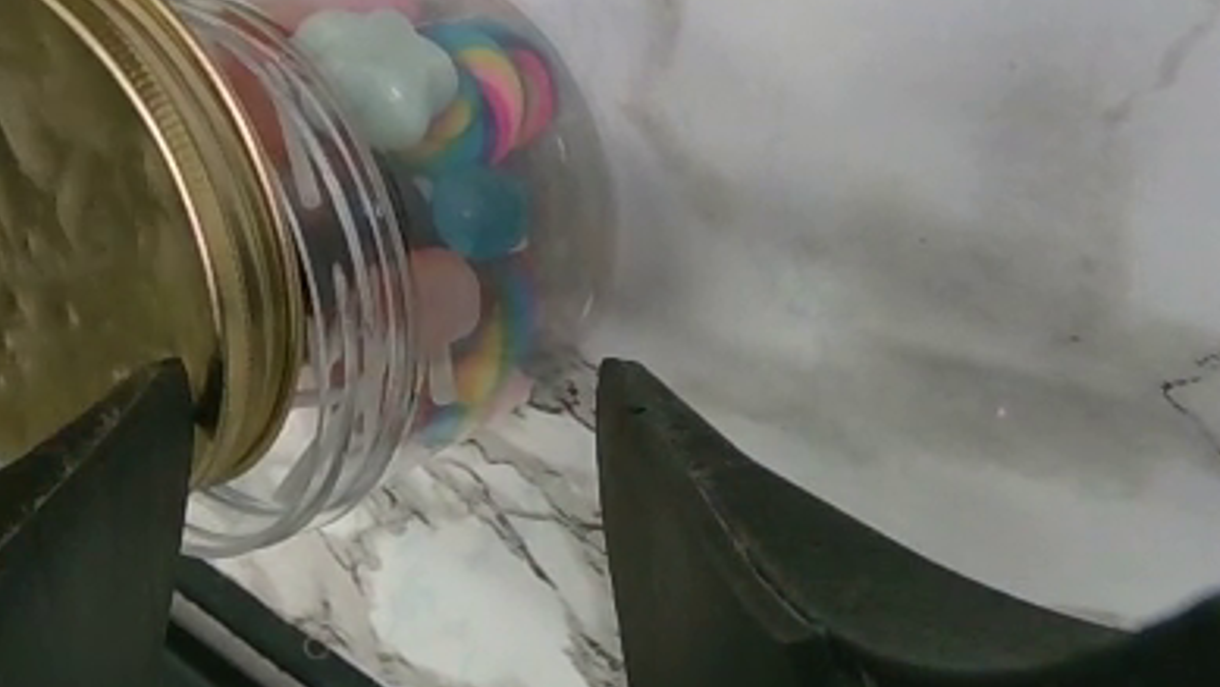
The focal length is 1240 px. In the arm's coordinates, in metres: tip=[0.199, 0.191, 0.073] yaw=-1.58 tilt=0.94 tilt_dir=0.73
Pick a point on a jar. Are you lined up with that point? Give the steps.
Jar: pixel (324, 192)
Spot straight below the gripper: (664, 291)
Gap right in the picture ~ -0.011 m
Gap up in the picture ~ 0.024 m
Picture right, in the arm's axes = (cos(yaw), sin(yaw)) = (cos(-1.58), sin(-1.58)) = (-0.009, -1.000)
Picture up, in the arm's axes = (-sin(yaw), cos(yaw)) = (1.000, -0.009)
Move = gap right * picture right + gap up * picture up = -0.011 * (-0.009, -1.000) + 0.024 * (1.000, -0.009) = (0.024, 0.011) m
Target = tip + move = (0.199, 0.191) + (0.024, 0.011) = (0.223, 0.202) m
Length of the move = sqrt(0.024**2 + 0.011**2) = 0.026 m
Lined up (within 0.02 m)? 0.026 >= 0.02, so no
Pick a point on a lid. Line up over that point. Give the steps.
Lid: pixel (67, 224)
Spot straight below the gripper: (664, 291)
Gap right in the picture ~ -0.039 m
Gap up in the picture ~ 0.019 m
Picture right, in the arm's axes = (cos(yaw), sin(yaw)) = (cos(-1.58), sin(-1.58)) = (-0.009, -1.000)
Picture up, in the arm's axes = (-sin(yaw), cos(yaw)) = (1.000, -0.009)
Move = gap right * picture right + gap up * picture up = -0.039 * (-0.009, -1.000) + 0.019 * (1.000, -0.009) = (0.019, 0.039) m
Target = tip + move = (0.199, 0.191) + (0.019, 0.039) = (0.218, 0.230) m
Length of the move = sqrt(0.019**2 + 0.039**2) = 0.043 m
Lined up to begin with (within 0.02 m)? 0.043 >= 0.02, so no
